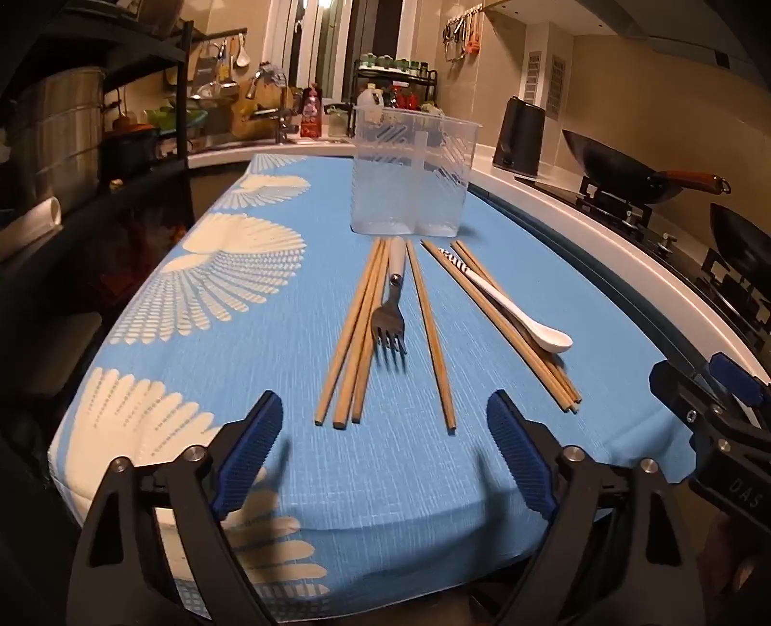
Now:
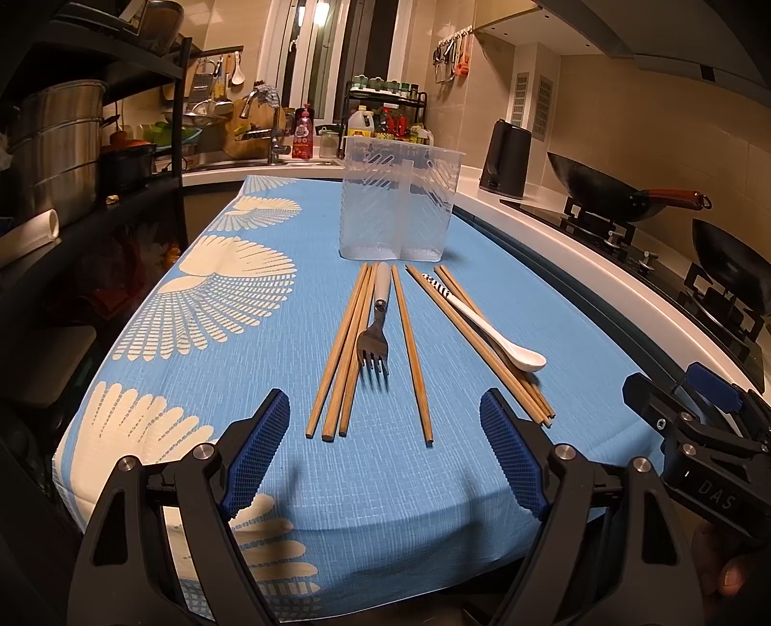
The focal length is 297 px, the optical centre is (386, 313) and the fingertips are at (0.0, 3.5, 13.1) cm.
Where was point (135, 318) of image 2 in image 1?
[135, 300]
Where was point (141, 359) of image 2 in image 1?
[140, 342]
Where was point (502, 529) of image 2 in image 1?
[524, 525]
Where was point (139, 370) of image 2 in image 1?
[138, 353]
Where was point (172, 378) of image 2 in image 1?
[171, 361]
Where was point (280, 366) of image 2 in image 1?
[288, 346]
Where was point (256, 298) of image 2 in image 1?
[263, 274]
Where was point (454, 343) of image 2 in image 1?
[474, 321]
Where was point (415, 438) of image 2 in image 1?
[435, 425]
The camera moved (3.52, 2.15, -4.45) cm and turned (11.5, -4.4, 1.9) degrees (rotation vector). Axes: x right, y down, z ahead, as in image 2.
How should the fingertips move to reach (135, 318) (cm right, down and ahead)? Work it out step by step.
Same point in image 1: (135, 300)
Lens distortion: too large to triangulate
Depth by eye ≈ 19.7 cm
Right of the camera ≈ -22.8 cm
Down from the camera ≈ 0.5 cm
Offset = (right, down, depth) − fingertips = (-22.8, 0.5, 19.7) − (0.0, 3.5, 13.1) = (-22.8, -3.0, 6.6) cm
Between the fingers? no
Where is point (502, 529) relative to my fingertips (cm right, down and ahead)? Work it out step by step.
Same point in image 1: (524, 525)
Lens distortion: too large to triangulate
Depth by eye ≈ 11.7 cm
Right of the camera ≈ 6.1 cm
Down from the camera ≈ 11.4 cm
Offset = (right, down, depth) − fingertips = (6.1, 11.4, 11.7) − (0.0, 3.5, 13.1) = (6.1, 7.9, -1.4) cm
Between the fingers? no
